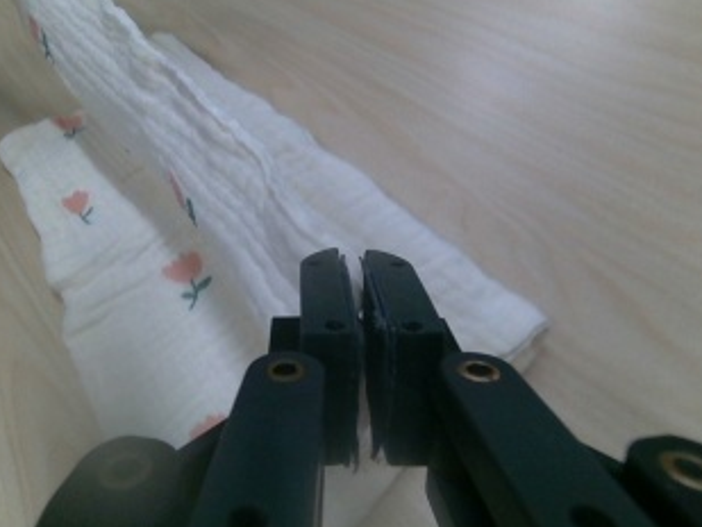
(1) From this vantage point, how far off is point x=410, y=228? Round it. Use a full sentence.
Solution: The distance from the camera to point x=410, y=228 is 21 cm.
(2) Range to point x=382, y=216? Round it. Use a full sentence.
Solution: Relative to the camera, point x=382, y=216 sits at a depth of 22 cm.
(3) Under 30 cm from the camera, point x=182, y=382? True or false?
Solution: true
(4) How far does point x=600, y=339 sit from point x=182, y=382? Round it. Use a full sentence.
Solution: Measured in 3D, the distance from point x=182, y=382 to point x=600, y=339 is 15 cm.
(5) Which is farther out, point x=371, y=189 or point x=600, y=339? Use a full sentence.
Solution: Of point x=371, y=189 and point x=600, y=339, the one with the larger depth is point x=371, y=189.
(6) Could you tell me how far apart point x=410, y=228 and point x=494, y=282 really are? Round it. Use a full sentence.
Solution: Taking depth into account, point x=410, y=228 and point x=494, y=282 are 4 cm apart.
